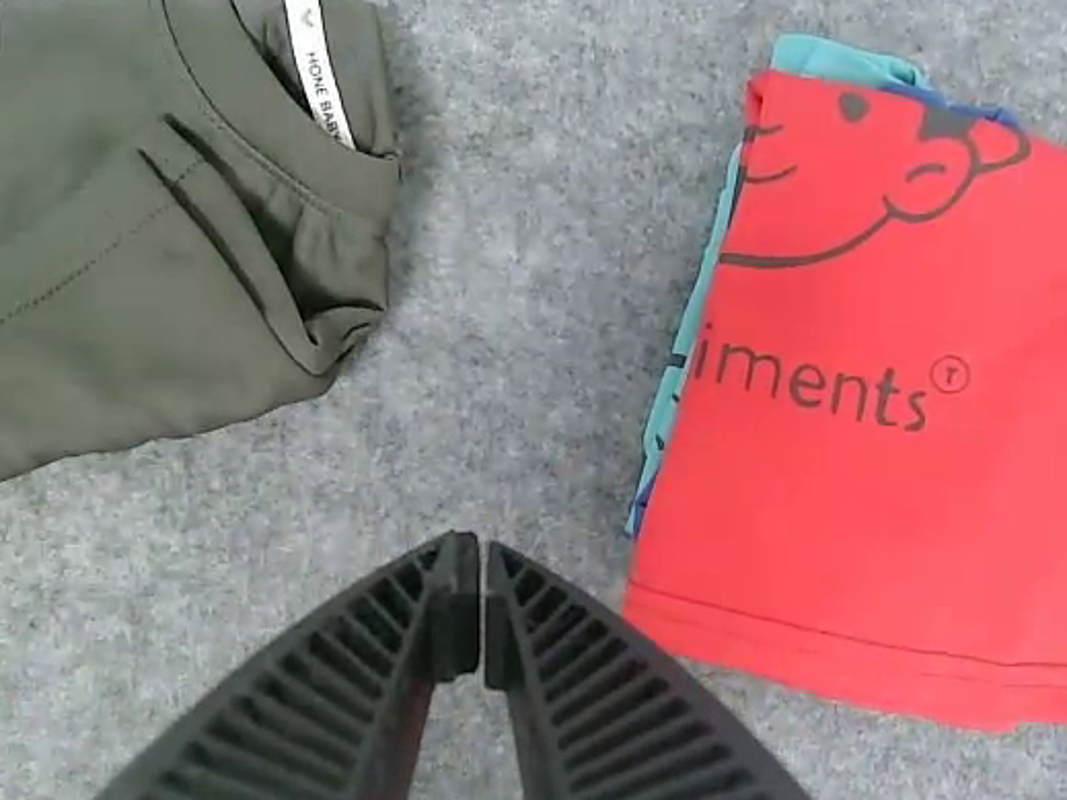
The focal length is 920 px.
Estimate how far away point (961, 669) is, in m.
0.27
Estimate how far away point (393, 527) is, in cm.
29.3
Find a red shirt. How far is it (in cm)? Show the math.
Pixel: (895, 412)
Opposite edges: (850, 701), (979, 109)
Size in the image = sqrt((979 - 850)**2 + (701 - 109)**2) = 606 px
True size ~ 17.5 cm
Depth = focal length * true size / size in the image = 920 * 17.5 / 606 = 26.6 cm
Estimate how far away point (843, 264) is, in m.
0.27
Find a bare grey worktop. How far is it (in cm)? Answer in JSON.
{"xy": [525, 328], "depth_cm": 30.4}
